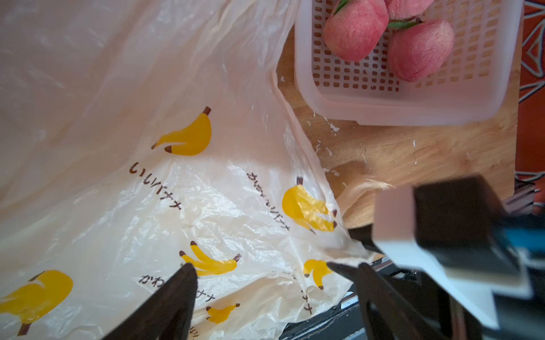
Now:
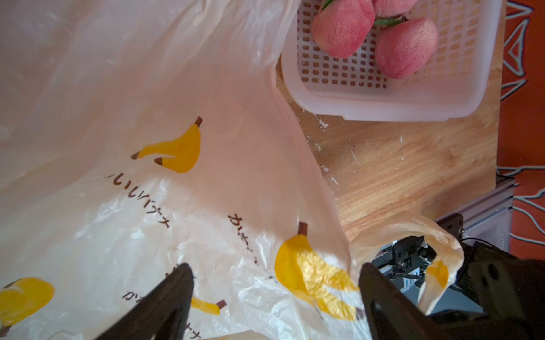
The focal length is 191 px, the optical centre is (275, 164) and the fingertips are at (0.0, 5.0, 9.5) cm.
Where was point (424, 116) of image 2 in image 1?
[440, 119]
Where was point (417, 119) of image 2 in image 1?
[432, 123]
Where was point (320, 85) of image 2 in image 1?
[332, 89]
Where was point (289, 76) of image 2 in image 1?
[301, 80]
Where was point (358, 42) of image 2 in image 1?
[371, 45]
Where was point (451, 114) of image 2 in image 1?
[470, 117]
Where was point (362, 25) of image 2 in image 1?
[376, 28]
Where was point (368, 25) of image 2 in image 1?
[381, 28]
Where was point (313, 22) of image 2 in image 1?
[325, 26]
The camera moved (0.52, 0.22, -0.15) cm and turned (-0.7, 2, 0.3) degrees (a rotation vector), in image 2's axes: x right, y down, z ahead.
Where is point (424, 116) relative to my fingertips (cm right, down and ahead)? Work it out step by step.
Match in image 1: (440, 119)
Lens distortion: small
Corrected for the turn = (440, 119) rotated by (0.7, -2, -0.3) degrees = (429, 117)
Disparity in x = 429 - 424 = 5 px, too small to triangulate
Estimated depth ≈ 21.0 cm
Right of the camera ≈ 16.4 cm
Down from the camera ≈ -5.0 cm
Offset = (right, down, depth) - fingertips = (16.4, -5.0, 21.0) - (0.0, 5.0, 9.5) = (16.4, -10.0, 11.5) cm
Between the fingers? no
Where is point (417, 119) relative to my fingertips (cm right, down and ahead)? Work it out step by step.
Match in image 1: (432, 123)
Lens distortion: small
Corrected for the turn = (432, 123) rotated by (0.7, -2, -0.3) degrees = (421, 121)
Disparity in x = 421 - 417 = 4 px, too small to triangulate
Estimated depth ≈ 21.0 cm
Right of the camera ≈ 15.6 cm
Down from the camera ≈ -4.6 cm
Offset = (right, down, depth) - fingertips = (15.6, -4.6, 21.0) - (0.0, 5.0, 9.5) = (15.6, -9.6, 11.5) cm
Between the fingers? no
